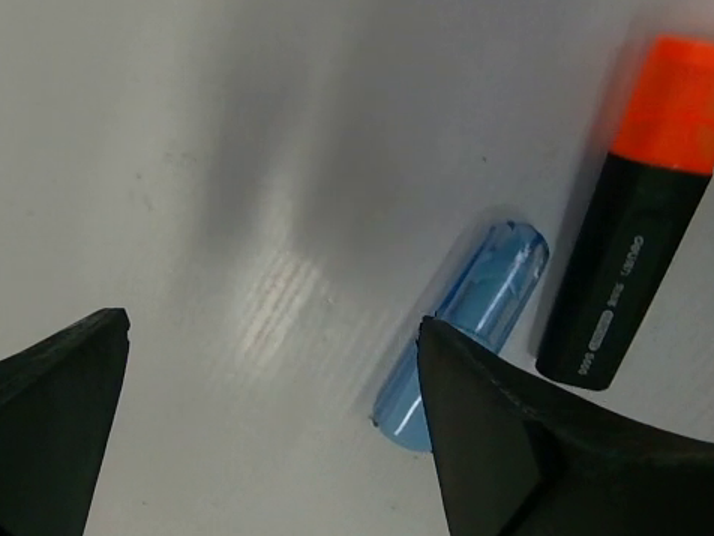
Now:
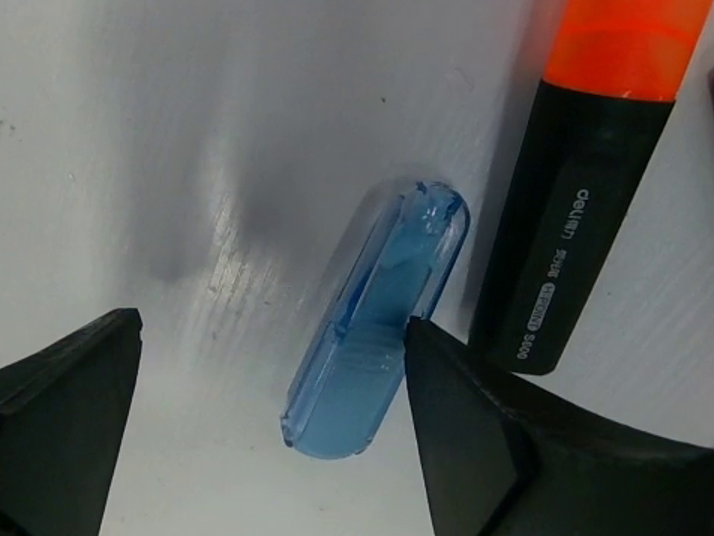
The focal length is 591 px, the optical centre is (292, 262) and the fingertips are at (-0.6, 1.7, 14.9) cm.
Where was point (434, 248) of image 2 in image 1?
[516, 272]
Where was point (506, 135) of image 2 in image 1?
[578, 192]
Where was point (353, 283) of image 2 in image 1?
[444, 294]
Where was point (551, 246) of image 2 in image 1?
[611, 280]
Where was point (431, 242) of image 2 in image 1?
[513, 267]
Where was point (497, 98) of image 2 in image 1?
[573, 164]
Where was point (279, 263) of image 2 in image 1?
[387, 280]
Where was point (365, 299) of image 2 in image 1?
[454, 308]
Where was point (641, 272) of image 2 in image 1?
[683, 313]
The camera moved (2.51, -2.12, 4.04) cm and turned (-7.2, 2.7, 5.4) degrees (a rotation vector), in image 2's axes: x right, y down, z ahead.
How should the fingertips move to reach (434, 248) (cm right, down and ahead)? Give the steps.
Match in image 1: (516, 272)
Lens distortion: small
Without the rotation = (516, 272) rotated by (7.2, -2.7, -5.4) degrees = (483, 178)
Parallax in y = 178 − 248 = -70 px
Pixels from centre = 178 − 262 = -84 px
Depth = (focal length × move down − pixels from centre × move ahead) / parallax = (591 × (-2.12) − (-84) × 4.04) / (-70) = (-1252.92 − (-339.36)) / (-70) = -913.56 / (-70) = 13.1 cm
Right of the camera = (x − centre x) × depth / focal length = (434 − 292) × 13.1 / 591 = 3.1 cm
Down from the camera = (y − centre y) × depth / focal length = (248 − 262) × 13.1 / 591 = -0.3 cm
From the fingertips = (right, down, depth) − fingertips = (3.1, -0.3, 13.1) − (-0.6, 1.7, 14.9) = (3.7, -2.0, -1.8) cm
Between the fingers? no
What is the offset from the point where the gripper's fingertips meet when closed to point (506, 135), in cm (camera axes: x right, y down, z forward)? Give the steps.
Match in image 1: (578, 192)
Lens distortion: small
Without the rotation = (578, 192) rotated by (7.2, -2.7, -5.4) degrees = (540, 92)
Parallax in y = 92 − 135 = -43 px
Pixels from centre = 92 − 262 = -170 px
Depth = (focal length × move down − pixels from centre × move ahead) / parallax = (591 × (-2.12) − (-170) × 4.04) / (-43) = (-1252.92 − (-686.8)) / (-43) = -566.12 / (-43) = 13.2 cm
Right of the camera = (x − centre x) × depth / focal length = (506 − 292) × 13.2 / 591 = 4.8 cm
Down from the camera = (y − centre y) × depth / focal length = (135 − 262) × 13.2 / 591 = -2.8 cm
From the fingertips = (right, down, depth) − fingertips = (4.8, -2.8, 13.2) − (-0.6, 1.7, 14.9) = (5.4, -4.5, -1.7) cm
Between the fingers? no
